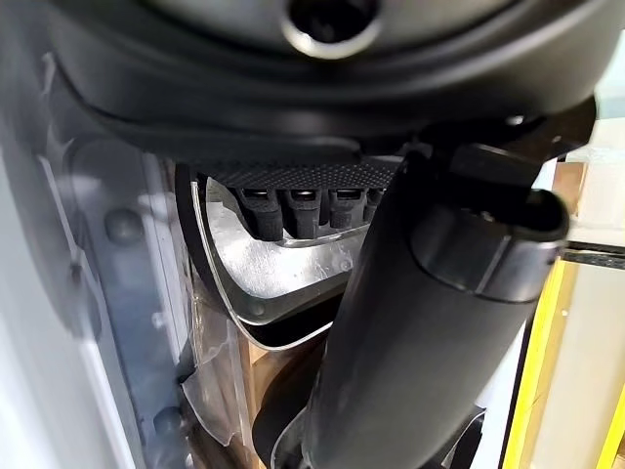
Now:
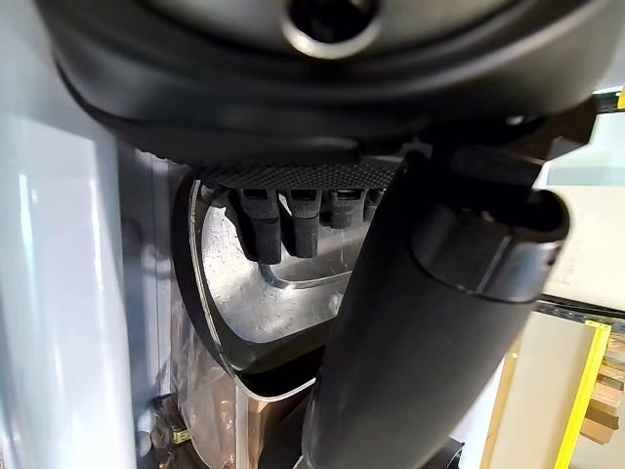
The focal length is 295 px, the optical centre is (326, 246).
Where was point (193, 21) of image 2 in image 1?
on the gripper
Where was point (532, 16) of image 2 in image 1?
on the gripper
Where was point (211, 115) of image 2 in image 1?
on the gripper
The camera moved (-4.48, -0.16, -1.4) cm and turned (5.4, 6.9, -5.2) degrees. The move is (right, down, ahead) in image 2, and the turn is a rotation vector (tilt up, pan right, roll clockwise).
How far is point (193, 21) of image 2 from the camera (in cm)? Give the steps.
Same point in image 1: it moves with the camera, so can't triangulate
Estimated depth ≈ 4.4 cm
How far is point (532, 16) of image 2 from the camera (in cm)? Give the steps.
Same point in image 1: it moves with the camera, so can't triangulate
Estimated depth ≈ 4.1 cm
